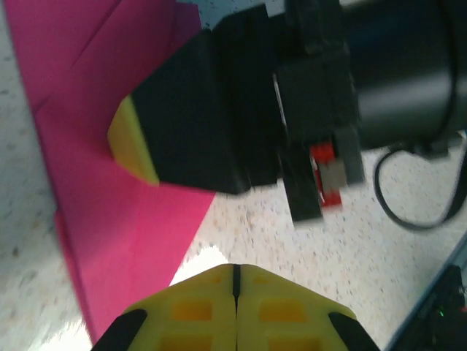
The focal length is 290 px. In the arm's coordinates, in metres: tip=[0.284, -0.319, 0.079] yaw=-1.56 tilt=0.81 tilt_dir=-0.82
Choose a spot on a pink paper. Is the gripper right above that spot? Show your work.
Pink paper: at (127, 230)
Where the gripper would land: (156, 243)
Offset right in the image ≈ -0.016 m
Offset up in the image ≈ 0.008 m
Image right, in the arm's axes = (cos(yaw), sin(yaw)) = (cos(-1.56), sin(-1.56)) = (0.011, -1.000)
Image up, in the arm's axes = (-sin(yaw), cos(yaw)) = (1.000, 0.011)
Move = offset right × image right + offset up × image up = -0.016 × (0.011, -1.000) + 0.008 × (1.000, 0.011) = (0.008, 0.016) m
New position = tip + move = (0.284, -0.319) + (0.008, 0.016) = (0.292, -0.303) m
Distance to move = √(0.008² + 0.016²) = 0.018 m
Lined up (within 0.02 m)? 0.018 < 0.02, so yes
